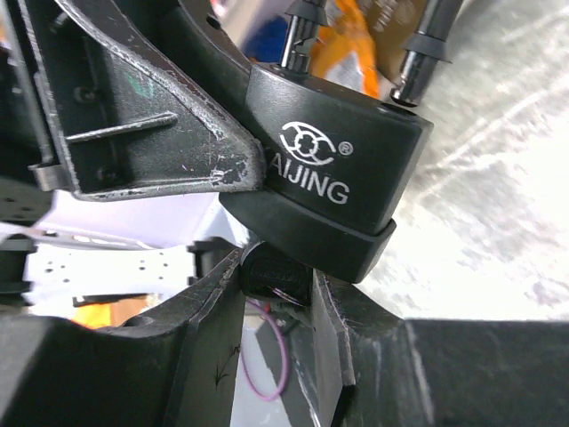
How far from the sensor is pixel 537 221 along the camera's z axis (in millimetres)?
310

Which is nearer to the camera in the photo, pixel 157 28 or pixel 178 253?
pixel 157 28

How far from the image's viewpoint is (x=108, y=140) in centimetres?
13.1

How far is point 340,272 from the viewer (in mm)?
101

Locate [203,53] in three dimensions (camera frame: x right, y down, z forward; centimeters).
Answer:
(-3.5, -6.2, 13.7)

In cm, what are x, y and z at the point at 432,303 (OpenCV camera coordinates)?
(15.1, 9.8, 37.1)

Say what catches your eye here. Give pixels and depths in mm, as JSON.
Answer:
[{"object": "padlock", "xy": [331, 169], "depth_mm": 92}]

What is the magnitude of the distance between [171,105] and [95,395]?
0.095 m

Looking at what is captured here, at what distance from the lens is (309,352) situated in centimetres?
3.2

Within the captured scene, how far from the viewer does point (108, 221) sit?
77.1 centimetres

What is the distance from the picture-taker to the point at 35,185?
0.223 meters

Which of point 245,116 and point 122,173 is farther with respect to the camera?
point 122,173

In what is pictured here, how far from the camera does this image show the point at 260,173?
0.098 meters

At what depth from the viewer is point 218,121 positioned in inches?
3.94

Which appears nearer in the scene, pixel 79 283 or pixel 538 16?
pixel 538 16

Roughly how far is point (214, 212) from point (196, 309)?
0.749 metres

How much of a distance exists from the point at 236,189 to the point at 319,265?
33 millimetres

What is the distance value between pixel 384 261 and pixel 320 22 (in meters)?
0.370
